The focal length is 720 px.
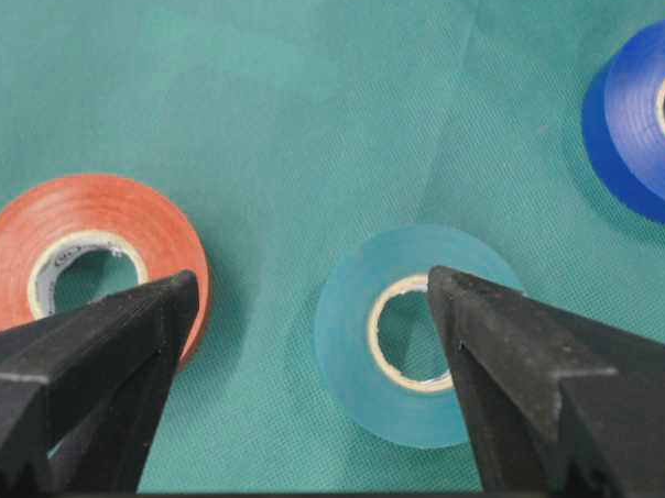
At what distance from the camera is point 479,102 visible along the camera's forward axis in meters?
0.27

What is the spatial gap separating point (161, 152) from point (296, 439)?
11.0cm

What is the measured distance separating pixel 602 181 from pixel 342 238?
98mm

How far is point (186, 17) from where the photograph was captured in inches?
10.46

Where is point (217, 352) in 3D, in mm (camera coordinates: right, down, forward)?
(-39, 35, 240)

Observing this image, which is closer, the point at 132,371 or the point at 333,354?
the point at 132,371

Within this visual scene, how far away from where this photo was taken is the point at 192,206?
25.0cm

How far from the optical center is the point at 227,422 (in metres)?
0.23

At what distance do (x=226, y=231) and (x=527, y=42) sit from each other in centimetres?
13.5

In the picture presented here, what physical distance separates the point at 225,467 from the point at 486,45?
0.18m

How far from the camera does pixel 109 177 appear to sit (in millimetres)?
230

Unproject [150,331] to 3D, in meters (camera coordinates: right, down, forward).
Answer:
(-0.032, 0.014, 0.124)

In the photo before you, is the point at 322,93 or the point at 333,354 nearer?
the point at 333,354

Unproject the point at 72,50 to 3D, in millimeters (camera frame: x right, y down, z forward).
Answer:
(-94, -72, 259)

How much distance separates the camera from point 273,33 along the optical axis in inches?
10.51

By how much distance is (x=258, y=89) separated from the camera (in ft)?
0.86

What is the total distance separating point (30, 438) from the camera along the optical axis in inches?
3.26

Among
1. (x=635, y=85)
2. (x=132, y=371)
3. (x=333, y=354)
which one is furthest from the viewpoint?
(x=635, y=85)

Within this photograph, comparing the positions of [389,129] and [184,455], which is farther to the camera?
[389,129]

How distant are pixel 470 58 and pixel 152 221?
0.13 metres

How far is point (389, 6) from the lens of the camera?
0.27m

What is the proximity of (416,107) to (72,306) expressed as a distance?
140mm

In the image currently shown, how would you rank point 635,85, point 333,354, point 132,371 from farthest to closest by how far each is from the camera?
point 635,85
point 333,354
point 132,371
